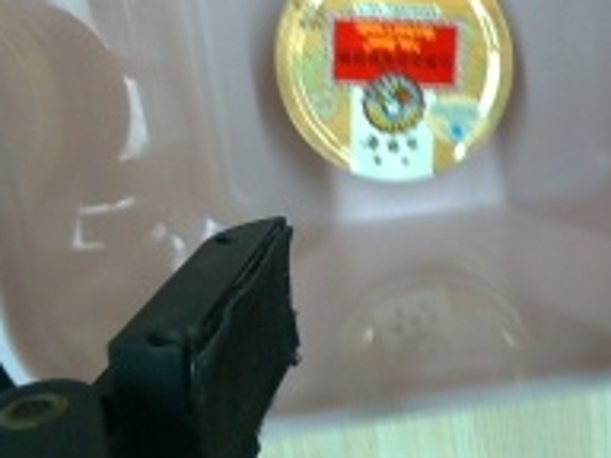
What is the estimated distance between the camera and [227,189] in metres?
0.24

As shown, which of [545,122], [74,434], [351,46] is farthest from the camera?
[545,122]

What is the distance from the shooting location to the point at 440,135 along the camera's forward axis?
20.3 centimetres

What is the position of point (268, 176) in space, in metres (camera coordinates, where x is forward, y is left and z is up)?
(0.235, 0.011, 0.017)

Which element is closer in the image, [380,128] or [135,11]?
[380,128]

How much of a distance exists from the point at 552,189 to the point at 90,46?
0.16m

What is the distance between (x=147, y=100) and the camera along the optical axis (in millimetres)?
235

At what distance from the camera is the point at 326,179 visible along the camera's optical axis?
0.23 m

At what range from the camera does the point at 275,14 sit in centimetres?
22.5

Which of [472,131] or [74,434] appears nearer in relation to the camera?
[74,434]

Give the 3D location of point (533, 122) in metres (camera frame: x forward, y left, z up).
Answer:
(0.224, -0.077, 0.036)

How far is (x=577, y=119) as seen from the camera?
0.22 meters

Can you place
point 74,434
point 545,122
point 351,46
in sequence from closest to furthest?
point 74,434 → point 351,46 → point 545,122

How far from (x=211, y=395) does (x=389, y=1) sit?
0.502 ft

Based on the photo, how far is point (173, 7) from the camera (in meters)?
0.23

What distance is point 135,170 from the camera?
9.30 inches

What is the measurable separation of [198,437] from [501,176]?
0.18 m

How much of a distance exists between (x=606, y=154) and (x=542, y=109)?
27mm

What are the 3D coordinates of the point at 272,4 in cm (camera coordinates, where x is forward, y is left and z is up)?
(22.5, 1.0, 7.1)

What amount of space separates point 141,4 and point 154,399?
0.610 ft

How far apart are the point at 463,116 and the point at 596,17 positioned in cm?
6.1

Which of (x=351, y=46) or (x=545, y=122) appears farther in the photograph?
(x=545, y=122)

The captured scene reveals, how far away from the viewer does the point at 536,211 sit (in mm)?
229
